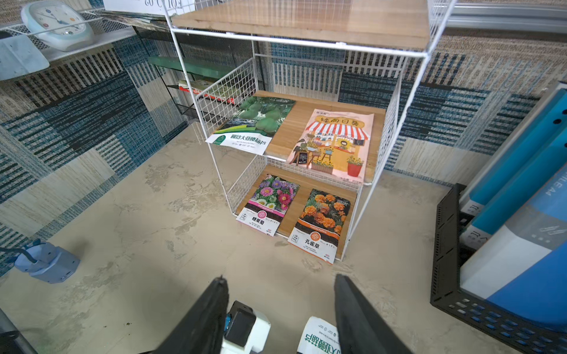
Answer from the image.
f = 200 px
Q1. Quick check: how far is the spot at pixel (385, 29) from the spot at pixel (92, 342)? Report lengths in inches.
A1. 25.9 inches.

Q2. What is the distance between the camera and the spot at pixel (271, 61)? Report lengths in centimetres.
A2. 61.3 centimetres.

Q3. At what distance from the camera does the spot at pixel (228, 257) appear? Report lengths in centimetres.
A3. 47.7 centimetres.

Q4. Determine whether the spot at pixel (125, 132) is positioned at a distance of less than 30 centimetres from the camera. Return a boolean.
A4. False

